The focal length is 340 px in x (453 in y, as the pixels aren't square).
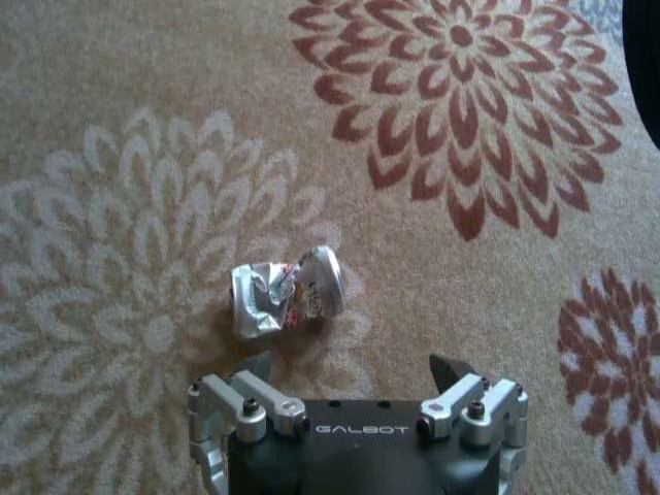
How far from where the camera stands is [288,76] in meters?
0.466

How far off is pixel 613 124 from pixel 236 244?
0.594 m

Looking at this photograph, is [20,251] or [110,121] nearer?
[20,251]

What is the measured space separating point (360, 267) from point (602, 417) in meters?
0.294

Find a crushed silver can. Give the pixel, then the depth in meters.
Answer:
(287,295), 0.333 meters

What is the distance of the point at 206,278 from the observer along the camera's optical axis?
1.159ft

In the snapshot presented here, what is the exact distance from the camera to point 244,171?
0.404 metres

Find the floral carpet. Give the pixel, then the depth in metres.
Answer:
(123,125), 0.401 metres

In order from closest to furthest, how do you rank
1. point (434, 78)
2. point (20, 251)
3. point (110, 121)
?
point (20, 251), point (110, 121), point (434, 78)

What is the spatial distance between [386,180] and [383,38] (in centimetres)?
20.3

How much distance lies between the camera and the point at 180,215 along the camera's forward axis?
372 mm

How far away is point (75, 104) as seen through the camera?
40.1 centimetres

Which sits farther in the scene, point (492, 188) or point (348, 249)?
point (492, 188)

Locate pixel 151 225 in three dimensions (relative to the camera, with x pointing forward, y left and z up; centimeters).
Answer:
(36.3, 20.0, 2.1)

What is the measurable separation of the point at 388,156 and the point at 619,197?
0.343 meters

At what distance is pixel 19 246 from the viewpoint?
1.098 ft

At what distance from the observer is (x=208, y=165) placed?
15.70 inches

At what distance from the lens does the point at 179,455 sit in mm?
295

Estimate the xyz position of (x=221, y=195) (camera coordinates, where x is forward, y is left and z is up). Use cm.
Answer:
(38.8, 13.2, 4.8)
